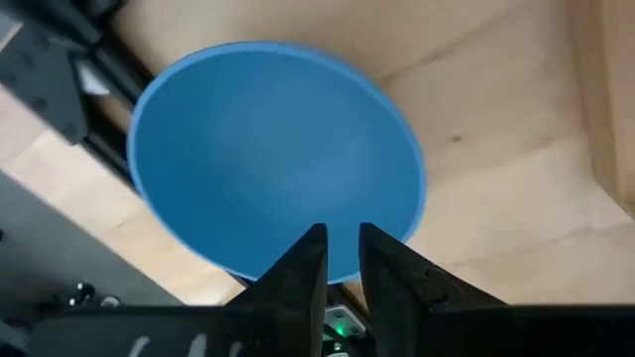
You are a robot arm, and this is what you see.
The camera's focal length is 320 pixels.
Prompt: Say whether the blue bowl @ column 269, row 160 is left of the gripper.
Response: Yep.

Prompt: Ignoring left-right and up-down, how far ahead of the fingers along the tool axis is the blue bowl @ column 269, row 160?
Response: 4.4 inches.

